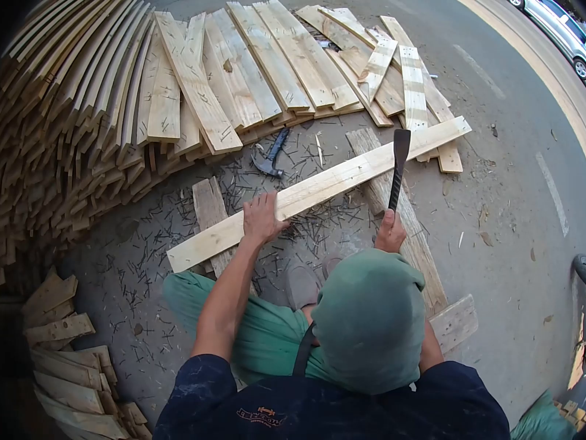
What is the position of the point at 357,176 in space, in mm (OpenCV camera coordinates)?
(185, -125, 619)

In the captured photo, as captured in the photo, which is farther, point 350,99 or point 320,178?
point 350,99

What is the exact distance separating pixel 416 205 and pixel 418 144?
0.220 metres

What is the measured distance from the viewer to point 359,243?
0.689 metres

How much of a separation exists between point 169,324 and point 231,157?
2.161 ft

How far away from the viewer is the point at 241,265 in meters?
0.471

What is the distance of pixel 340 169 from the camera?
62.9cm

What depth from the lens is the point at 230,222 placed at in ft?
1.991

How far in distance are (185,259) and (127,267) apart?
41.8 centimetres

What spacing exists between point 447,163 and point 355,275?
2.681ft

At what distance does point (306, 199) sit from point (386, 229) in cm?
23.7

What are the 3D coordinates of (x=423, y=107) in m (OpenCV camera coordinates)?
(0.505, -0.446, 0.696)

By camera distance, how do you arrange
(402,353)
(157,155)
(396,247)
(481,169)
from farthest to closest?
(481,169) → (157,155) → (396,247) → (402,353)

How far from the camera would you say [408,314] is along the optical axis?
15.9 centimetres

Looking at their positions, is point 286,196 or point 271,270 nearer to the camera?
point 286,196

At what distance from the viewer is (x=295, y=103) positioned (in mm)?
698

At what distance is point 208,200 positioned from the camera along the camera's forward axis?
637mm

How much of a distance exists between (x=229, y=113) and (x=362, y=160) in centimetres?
46.1

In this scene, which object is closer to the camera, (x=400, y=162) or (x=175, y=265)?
(x=400, y=162)

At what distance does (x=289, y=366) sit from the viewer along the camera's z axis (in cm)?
38.1

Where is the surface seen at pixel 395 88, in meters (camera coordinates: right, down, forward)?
(0.426, -0.558, 0.761)

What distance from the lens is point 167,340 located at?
66.5 centimetres

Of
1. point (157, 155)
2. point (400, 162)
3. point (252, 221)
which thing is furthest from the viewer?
point (157, 155)
